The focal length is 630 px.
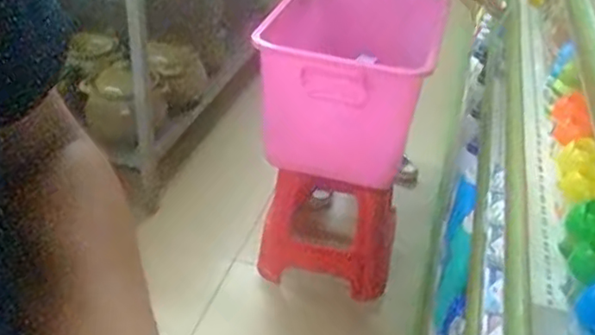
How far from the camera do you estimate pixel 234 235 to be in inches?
76.81

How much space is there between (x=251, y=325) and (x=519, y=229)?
1243 millimetres

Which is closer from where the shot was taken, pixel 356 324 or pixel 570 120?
pixel 570 120

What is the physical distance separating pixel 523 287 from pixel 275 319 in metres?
1.288

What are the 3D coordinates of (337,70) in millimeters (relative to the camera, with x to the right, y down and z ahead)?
(87, -211, 1357)

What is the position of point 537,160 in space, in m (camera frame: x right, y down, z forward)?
(0.353, -0.011, 0.908)

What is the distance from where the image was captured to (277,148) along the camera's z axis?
5.083 feet

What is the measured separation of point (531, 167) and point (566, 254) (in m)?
0.246

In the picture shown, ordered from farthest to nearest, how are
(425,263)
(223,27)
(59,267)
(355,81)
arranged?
(223,27), (425,263), (355,81), (59,267)

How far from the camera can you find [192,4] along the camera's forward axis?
76.96 inches

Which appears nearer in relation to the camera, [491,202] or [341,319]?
[491,202]

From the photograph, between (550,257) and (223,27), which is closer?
(550,257)

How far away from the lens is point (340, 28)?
1801 mm

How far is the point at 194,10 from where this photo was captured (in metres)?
2.004

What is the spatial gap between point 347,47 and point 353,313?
0.767 meters

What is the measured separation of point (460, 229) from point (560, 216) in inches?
31.75

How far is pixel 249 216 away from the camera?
6.239 feet

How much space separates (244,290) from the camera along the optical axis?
1.925 m

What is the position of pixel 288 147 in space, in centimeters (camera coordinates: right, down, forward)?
(-2.2, -4.9, 152.8)

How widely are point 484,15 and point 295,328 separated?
131.0 centimetres

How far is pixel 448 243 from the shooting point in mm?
1590

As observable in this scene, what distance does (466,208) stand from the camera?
1.506 metres

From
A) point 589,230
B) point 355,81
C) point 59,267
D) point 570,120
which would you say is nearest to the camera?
point 59,267
